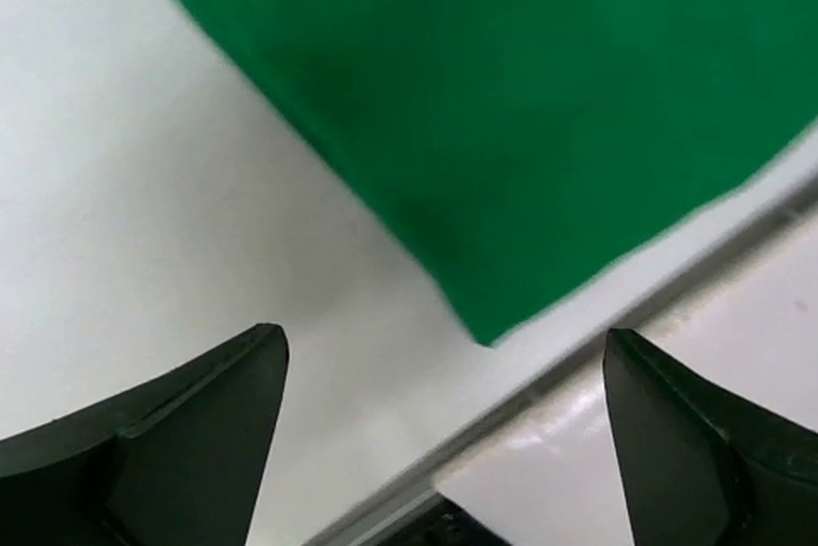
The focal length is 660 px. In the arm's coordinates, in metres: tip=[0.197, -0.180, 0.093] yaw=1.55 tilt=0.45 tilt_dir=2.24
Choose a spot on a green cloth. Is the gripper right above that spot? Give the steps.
Green cloth: pixel (539, 54)
Going straight down, the gripper lands at: (362, 185)
Offset right in the image ≈ 0.058 m
Offset up in the image ≈ 0.036 m
Image right, in the arm's axes = (cos(yaw), sin(yaw)) = (cos(1.55), sin(1.55)) = (0.021, 1.000)
Image up, in the arm's axes = (-sin(yaw), cos(yaw)) = (-1.000, 0.021)
Move = offset right × image right + offset up × image up = 0.058 × (0.021, 1.000) + 0.036 × (-1.000, 0.021) = (-0.035, 0.059) m
New position = tip + move = (0.197, -0.180) + (-0.035, 0.059) = (0.162, -0.121) m
Length of the move = √((-0.035)² + 0.059²) = 0.069 m
Lined up (within 0.02 m)? 0.069 ≥ 0.02, so no
